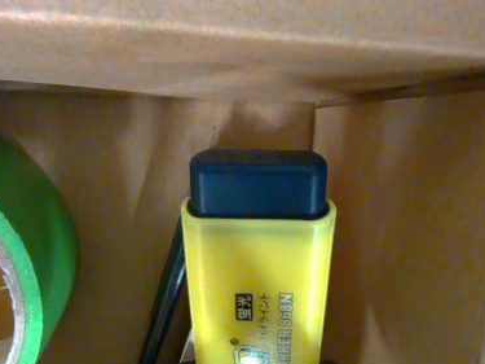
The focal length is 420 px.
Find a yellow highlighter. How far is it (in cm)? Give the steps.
Position in the image: (256, 209)
Opposite edges: (192, 307), (323, 307)
Size in pixels = 323 - 192 = 131 px
Actual size ~ 2.4 cm
Distance = focal length * actual size / size in pixels = 420 * 2.4 / 131 = 7.7 cm
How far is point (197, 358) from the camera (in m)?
0.083
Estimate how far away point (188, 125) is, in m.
0.150
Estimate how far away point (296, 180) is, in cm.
6.9
